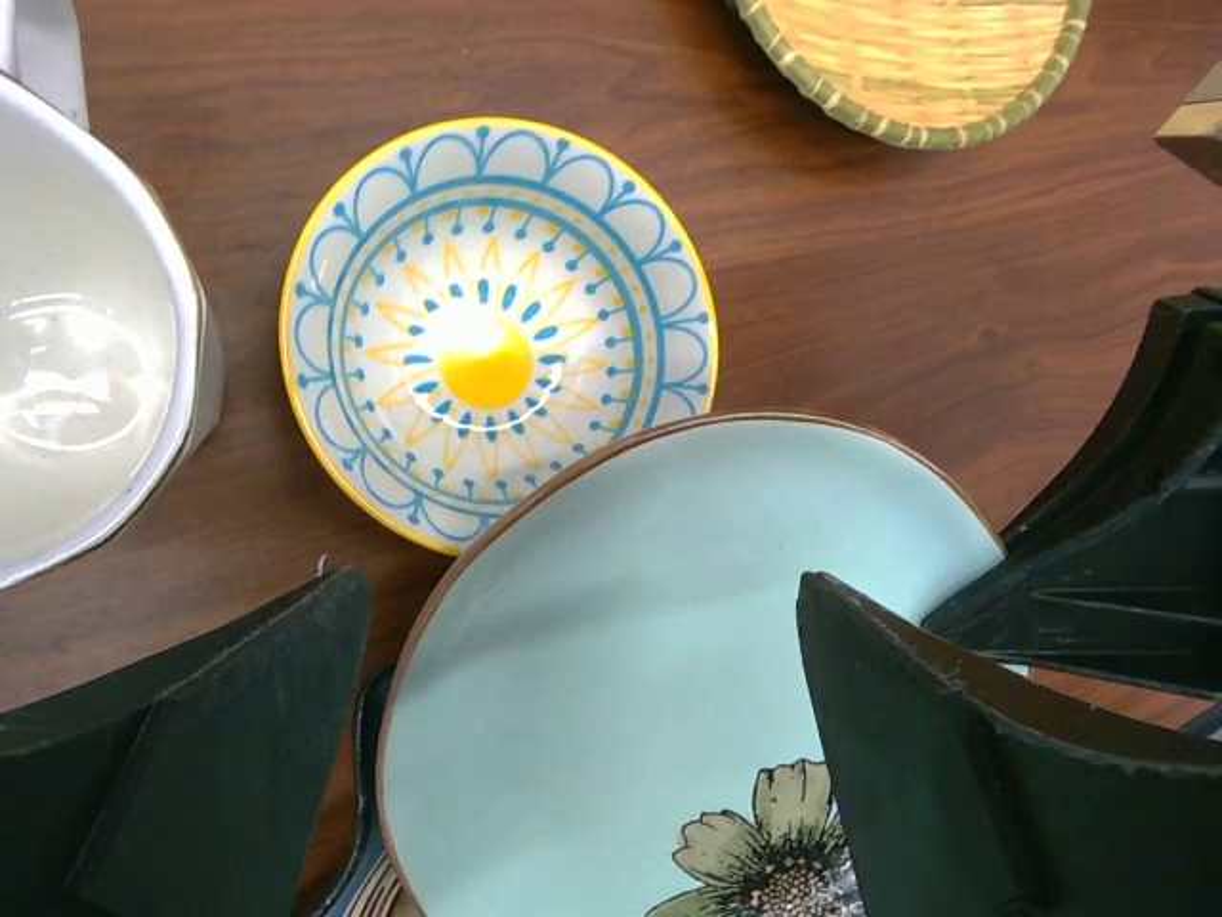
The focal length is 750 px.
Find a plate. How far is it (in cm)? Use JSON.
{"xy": [600, 686], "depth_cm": 20.4}
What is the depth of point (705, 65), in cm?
28.4
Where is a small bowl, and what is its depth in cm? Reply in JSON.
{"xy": [499, 304], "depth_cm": 24.1}
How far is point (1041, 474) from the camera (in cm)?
37.3
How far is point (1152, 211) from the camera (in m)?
0.401
